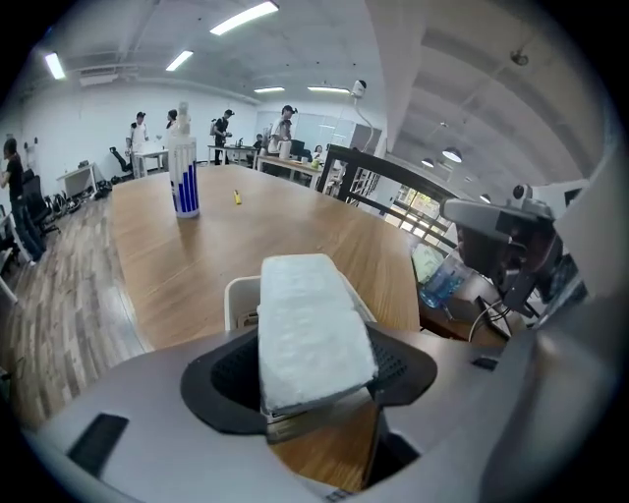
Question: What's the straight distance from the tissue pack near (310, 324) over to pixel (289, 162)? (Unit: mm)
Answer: Around 2024 millimeters.

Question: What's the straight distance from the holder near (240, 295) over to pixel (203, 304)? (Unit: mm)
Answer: Around 78 millimeters.

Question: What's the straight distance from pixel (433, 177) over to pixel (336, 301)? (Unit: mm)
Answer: Around 6112 millimeters.

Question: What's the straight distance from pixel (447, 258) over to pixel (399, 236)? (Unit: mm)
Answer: Around 298 millimeters.

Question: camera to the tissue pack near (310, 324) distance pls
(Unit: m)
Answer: Around 0.076 meters.

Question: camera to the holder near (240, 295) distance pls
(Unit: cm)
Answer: Around 13.2 centimeters.

